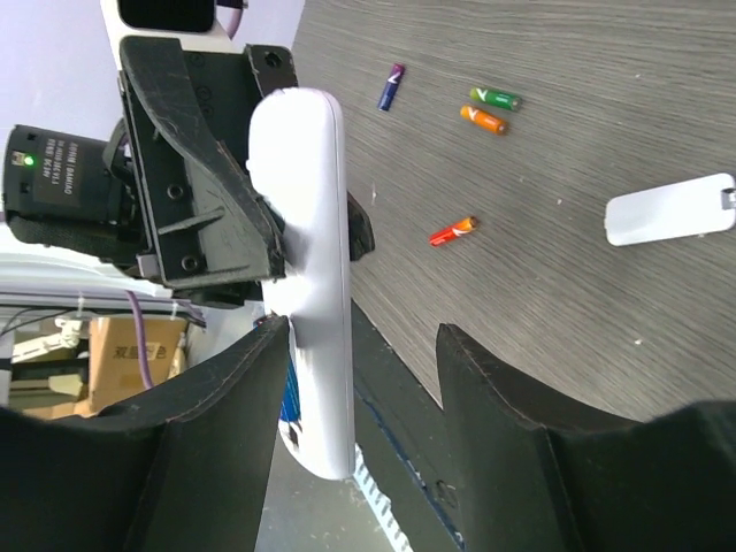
estimated depth of the spot at pixel (316, 18) - 566 mm.
the spot at pixel (477, 498) camera distance - 93 mm.
the spot at pixel (414, 403) camera depth - 364 mm.
